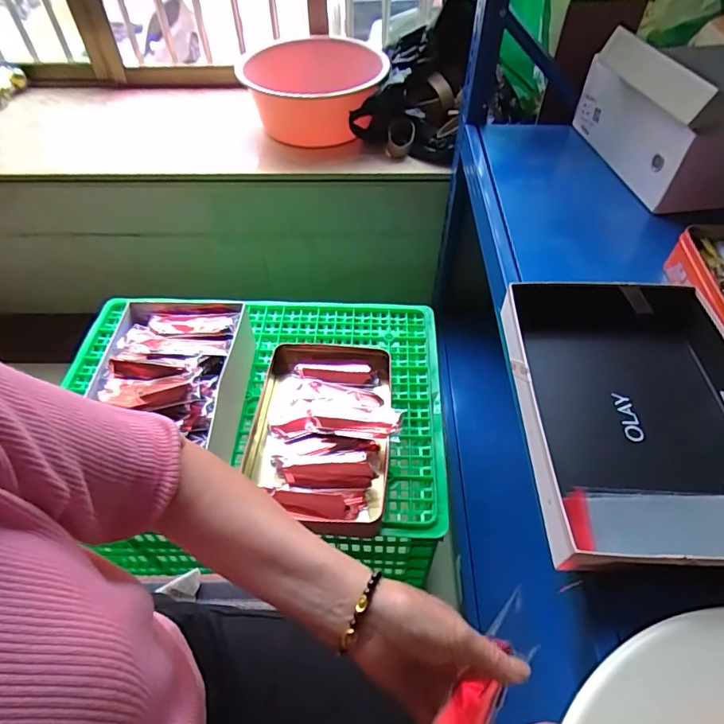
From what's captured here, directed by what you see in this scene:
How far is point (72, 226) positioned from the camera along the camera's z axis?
129.6 cm

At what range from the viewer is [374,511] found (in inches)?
26.68

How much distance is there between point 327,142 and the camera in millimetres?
1173

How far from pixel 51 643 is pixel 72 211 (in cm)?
132.4

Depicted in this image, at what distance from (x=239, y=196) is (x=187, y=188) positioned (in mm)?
124

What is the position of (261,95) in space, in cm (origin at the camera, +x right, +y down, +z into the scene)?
(-23.3, -61.8, 109.9)

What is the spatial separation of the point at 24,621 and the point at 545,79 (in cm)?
106.8

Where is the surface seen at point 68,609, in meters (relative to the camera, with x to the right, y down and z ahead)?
(-0.138, 0.116, 0.223)

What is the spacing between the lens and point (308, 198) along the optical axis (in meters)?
1.162

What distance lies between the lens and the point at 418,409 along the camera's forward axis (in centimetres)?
79.0

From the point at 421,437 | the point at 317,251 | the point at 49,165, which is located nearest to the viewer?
the point at 421,437

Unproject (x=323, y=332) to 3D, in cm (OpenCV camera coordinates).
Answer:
(-7.4, -5.7, 90.5)

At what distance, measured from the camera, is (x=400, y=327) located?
90.7cm

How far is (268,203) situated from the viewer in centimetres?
119.0

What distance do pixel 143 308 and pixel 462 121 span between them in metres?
0.678

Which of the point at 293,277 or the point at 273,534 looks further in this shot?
the point at 293,277

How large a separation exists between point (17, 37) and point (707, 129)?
2.262 metres

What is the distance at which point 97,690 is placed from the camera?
21.6cm

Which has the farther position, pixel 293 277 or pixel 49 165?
pixel 49 165

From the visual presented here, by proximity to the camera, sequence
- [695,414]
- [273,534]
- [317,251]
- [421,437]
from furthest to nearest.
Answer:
[317,251] > [421,437] > [695,414] > [273,534]

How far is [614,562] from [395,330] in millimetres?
590

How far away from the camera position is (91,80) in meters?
1.493

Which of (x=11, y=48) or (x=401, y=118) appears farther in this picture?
(x=11, y=48)
